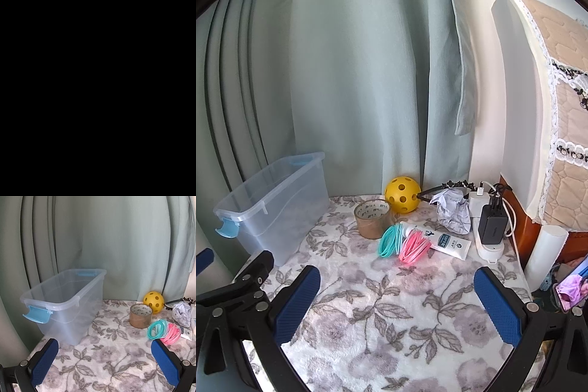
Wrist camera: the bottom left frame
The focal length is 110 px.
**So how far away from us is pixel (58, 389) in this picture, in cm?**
17.7 cm

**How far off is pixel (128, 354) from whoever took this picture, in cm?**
26.3 cm

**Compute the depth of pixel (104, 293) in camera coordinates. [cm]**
52.1 cm

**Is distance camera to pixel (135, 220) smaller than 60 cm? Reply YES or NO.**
YES

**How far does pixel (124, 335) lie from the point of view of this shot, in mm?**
333 mm

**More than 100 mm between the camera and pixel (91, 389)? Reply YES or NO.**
YES

